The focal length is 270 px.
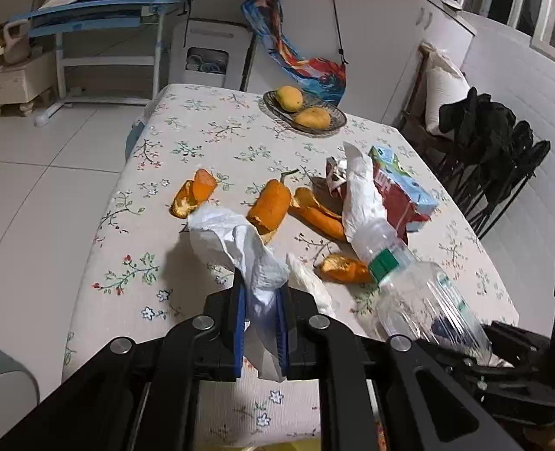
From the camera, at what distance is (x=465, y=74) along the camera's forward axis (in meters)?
1.094

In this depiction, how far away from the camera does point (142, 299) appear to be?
0.164m

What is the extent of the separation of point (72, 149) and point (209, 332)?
115.1 cm

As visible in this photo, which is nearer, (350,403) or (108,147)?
(350,403)

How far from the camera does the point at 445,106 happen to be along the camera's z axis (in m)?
0.922

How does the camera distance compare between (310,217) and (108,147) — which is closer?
(310,217)

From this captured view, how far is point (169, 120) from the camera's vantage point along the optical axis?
1.051 feet

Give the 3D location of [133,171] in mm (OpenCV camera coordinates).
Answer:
(-147, -54, 241)

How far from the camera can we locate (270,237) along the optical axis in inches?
8.95

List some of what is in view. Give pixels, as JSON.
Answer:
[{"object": "pale tiled floor", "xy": [10, 190]}]

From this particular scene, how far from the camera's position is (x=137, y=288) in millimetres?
168

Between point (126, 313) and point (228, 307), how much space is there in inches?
4.33

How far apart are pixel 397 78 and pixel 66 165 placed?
5.310 ft

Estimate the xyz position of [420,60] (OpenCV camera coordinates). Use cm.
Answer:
(80.0, -86.2, 108.6)

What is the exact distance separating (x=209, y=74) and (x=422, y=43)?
3.693ft

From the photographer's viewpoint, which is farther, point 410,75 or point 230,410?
point 410,75

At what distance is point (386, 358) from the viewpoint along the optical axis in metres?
0.065

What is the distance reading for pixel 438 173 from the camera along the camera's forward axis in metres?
1.196
